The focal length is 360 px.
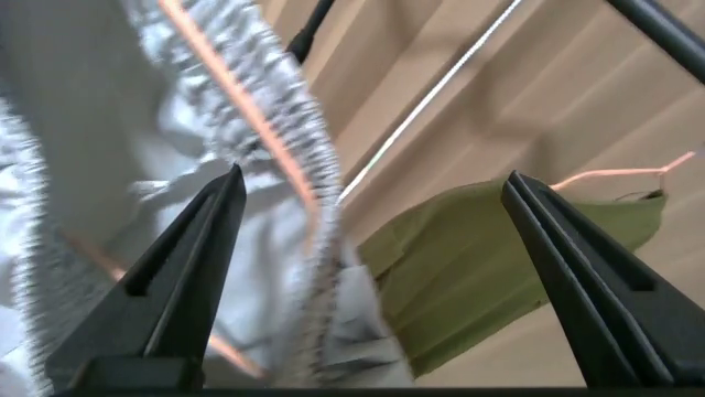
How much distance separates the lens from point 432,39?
0.589 metres

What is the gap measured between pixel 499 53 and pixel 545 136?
0.151m

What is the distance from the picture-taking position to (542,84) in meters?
0.537

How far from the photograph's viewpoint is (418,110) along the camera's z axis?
66.0 centimetres

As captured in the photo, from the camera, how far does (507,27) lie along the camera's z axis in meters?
0.525

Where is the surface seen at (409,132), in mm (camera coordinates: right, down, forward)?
(113, -126, 686)

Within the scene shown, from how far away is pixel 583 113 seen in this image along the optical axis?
20.76 inches

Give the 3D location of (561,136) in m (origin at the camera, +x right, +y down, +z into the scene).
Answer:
(0.331, -0.098, 0.557)

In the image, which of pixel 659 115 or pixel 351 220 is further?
pixel 351 220

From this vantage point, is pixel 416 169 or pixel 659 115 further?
pixel 416 169

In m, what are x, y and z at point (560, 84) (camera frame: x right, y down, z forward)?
(0.311, -0.169, 0.525)

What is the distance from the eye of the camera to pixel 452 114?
622mm

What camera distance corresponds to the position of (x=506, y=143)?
0.613 metres

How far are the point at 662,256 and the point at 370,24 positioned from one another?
59.9 centimetres

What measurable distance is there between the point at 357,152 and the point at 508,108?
0.316 m

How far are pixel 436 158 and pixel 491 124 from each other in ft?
0.383

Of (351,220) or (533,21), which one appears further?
(351,220)

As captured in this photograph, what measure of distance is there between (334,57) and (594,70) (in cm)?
43.1

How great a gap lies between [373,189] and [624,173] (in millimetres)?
436

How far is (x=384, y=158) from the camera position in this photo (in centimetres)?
73.9

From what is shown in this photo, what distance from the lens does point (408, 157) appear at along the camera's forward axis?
0.703m
